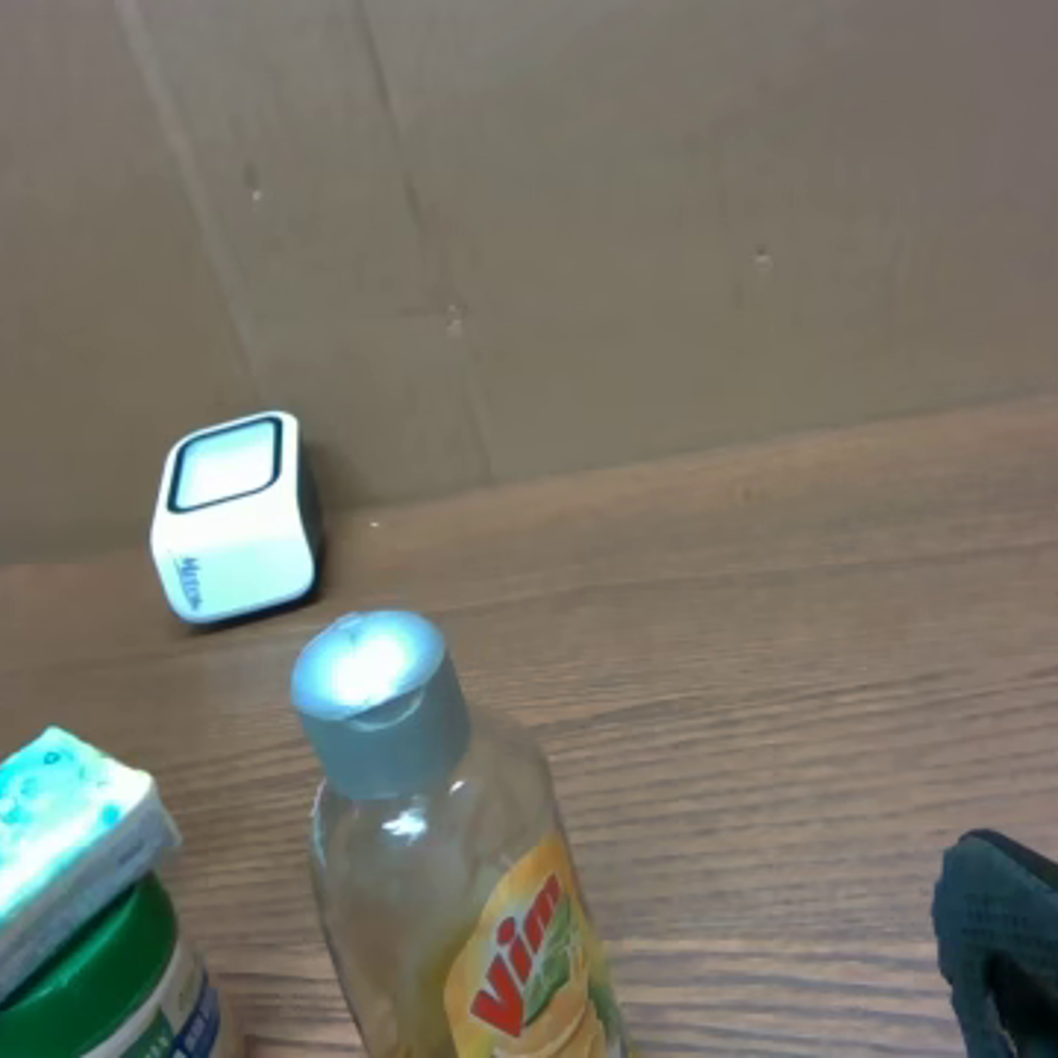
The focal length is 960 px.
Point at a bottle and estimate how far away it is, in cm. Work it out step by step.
Position in the image: (448, 891)
Edge pixels: (316, 887), (558, 814)
Apparent size = sqrt((558 - 316)**2 + (887 - 814)**2) = 253 px
True size ~ 5.2 cm
Distance from the camera = focal length * true size / apparent size = 960 * 5.2 / 253 = 19.7 cm
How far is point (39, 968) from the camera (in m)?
0.226
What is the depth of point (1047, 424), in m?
0.523
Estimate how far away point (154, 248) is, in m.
0.625
